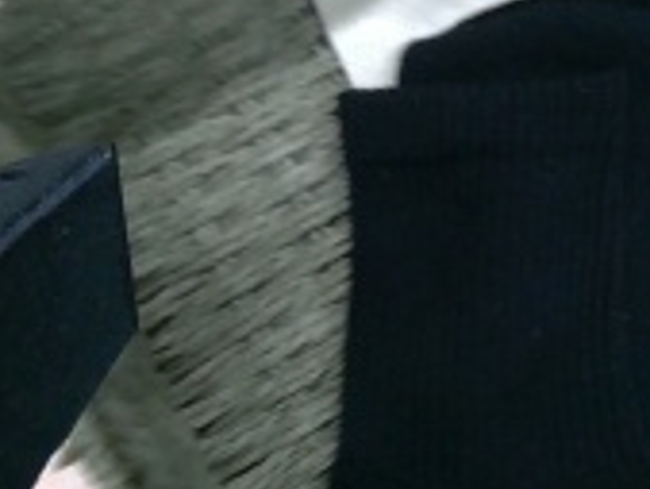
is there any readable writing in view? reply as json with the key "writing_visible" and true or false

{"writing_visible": false}

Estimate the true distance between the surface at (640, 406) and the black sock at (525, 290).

approximately 4.0 centimetres

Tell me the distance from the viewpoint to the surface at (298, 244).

approximately 22.4 centimetres

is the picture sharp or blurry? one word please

blurry

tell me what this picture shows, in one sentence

a close-up of dark ribbed fabric that looks like a sock on the right, a grey-green woven-looking surface in the middle and a dark angular object on the left.

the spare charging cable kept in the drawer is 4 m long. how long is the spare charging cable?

the spare charging cable is 4 m long.

